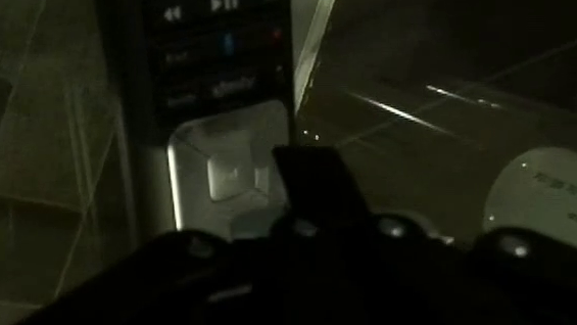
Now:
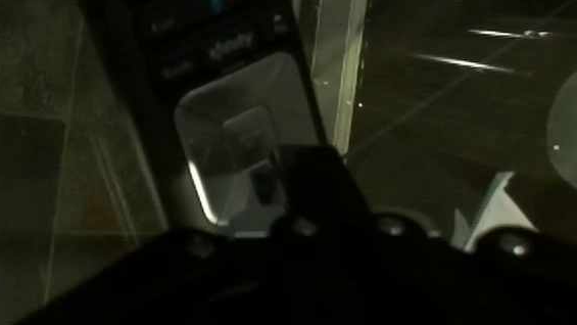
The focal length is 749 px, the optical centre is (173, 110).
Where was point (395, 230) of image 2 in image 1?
on the gripper
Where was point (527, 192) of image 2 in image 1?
hidden
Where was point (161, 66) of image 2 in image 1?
[167, 95]
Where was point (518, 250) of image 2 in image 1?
on the gripper
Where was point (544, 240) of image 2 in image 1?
on the gripper
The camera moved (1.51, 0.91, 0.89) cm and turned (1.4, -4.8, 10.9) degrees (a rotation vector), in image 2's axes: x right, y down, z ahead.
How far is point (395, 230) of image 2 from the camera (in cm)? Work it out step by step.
Match in image 1: it moves with the camera, so can't triangulate
Depth by eye: about 12.7 cm
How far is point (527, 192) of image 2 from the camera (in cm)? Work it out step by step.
Match in image 1: hidden, so can't triangulate
Depth by eye: about 27.3 cm
